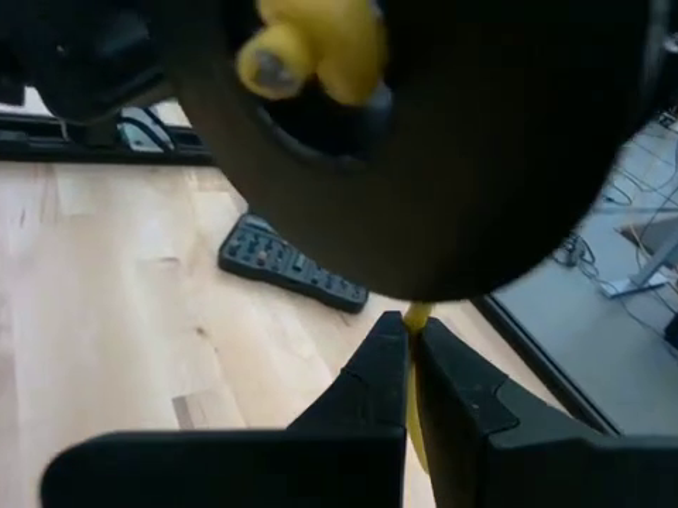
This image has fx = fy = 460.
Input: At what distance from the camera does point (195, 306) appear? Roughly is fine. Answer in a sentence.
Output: Point (195, 306) has a depth from the camera of 42 centimeters.
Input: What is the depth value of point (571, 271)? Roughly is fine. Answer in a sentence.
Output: Point (571, 271) lies at roughly 235 centimeters from the camera.
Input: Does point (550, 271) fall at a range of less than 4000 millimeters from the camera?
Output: Yes
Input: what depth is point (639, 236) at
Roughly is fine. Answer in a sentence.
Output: Point (639, 236) lies at roughly 295 centimeters from the camera.
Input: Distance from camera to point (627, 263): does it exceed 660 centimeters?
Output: No
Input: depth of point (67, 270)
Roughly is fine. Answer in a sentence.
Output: Point (67, 270) sits 41 centimeters from the camera.
